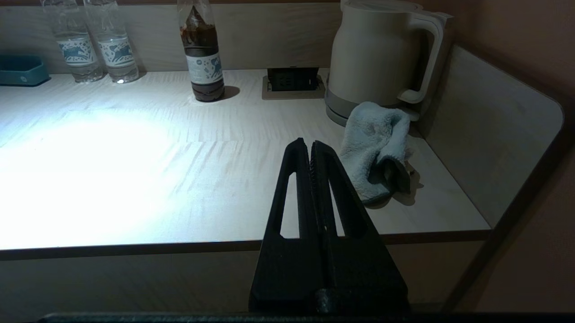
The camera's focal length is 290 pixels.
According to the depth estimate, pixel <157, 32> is 66.2cm from the camera.
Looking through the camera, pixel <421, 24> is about 38.9cm away.
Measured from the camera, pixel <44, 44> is 66.7cm away.
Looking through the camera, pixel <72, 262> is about 32.4cm away.
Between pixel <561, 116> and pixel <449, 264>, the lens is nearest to pixel <561, 116>.
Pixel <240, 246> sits 32.4cm from the camera.
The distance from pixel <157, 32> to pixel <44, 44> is 26.7cm.
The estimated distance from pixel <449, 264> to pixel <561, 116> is 20.9cm.
